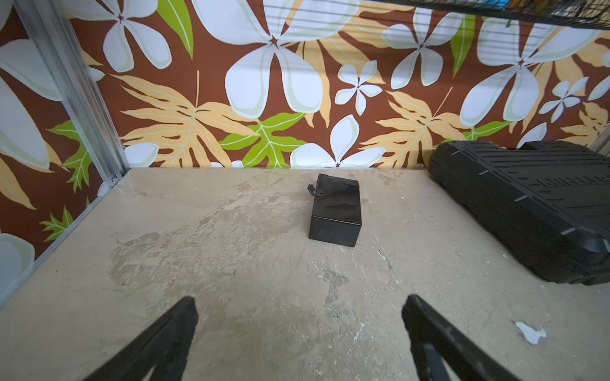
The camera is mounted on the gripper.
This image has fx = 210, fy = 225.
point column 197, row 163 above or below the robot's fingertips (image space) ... above
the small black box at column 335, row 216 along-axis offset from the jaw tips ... 0.181 m
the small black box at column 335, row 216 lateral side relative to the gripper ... right
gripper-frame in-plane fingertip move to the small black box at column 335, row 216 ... 0.045 m right and 0.077 m down
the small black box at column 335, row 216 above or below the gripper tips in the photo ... above
